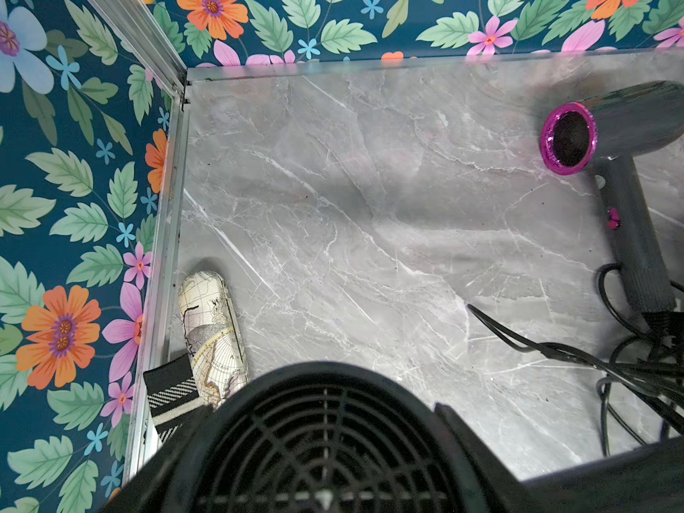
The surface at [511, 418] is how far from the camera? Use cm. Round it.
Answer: 34
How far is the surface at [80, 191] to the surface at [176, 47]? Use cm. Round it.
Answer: 24
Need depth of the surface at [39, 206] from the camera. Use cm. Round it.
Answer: 28
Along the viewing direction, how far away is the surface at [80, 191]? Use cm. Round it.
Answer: 32
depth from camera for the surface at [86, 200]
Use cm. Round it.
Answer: 33
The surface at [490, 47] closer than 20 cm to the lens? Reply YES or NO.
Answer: NO.
